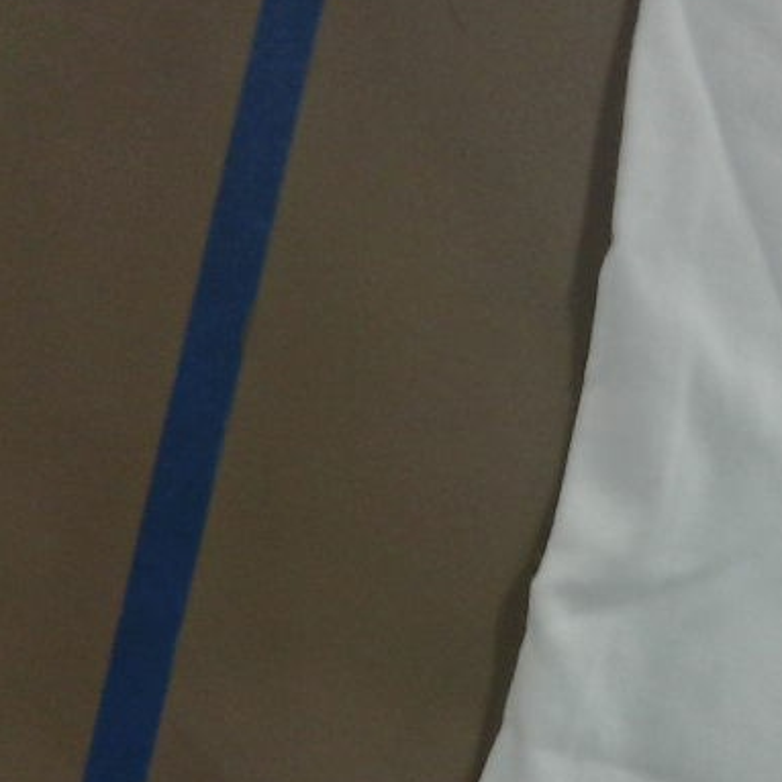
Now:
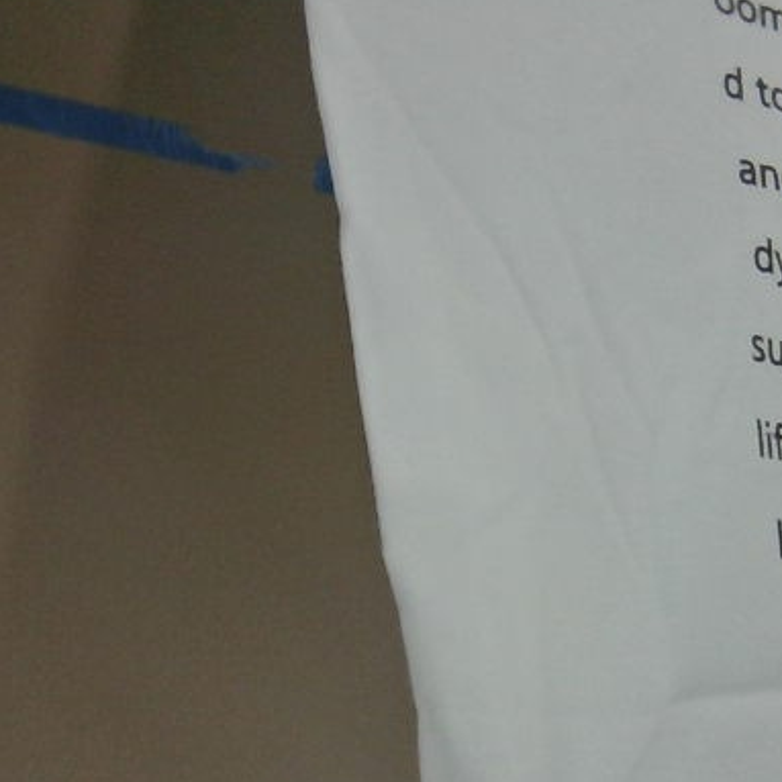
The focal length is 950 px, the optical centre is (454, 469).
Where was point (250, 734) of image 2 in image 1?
out of view
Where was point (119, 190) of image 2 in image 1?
out of view
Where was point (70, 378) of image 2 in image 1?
out of view
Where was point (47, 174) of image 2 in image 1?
out of view
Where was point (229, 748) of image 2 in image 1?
out of view
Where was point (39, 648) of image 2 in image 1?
out of view
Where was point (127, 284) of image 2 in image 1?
out of view
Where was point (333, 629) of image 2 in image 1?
out of view
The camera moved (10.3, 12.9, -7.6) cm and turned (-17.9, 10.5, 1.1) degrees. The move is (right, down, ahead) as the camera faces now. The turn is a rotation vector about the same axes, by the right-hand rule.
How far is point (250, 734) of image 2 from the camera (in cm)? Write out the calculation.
Same point in image 1: out of view, so can't triangulate
Estimated depth ≈ 31.6 cm
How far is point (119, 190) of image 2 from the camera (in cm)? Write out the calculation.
Same point in image 1: out of view, so can't triangulate
Estimated depth ≈ 26.4 cm
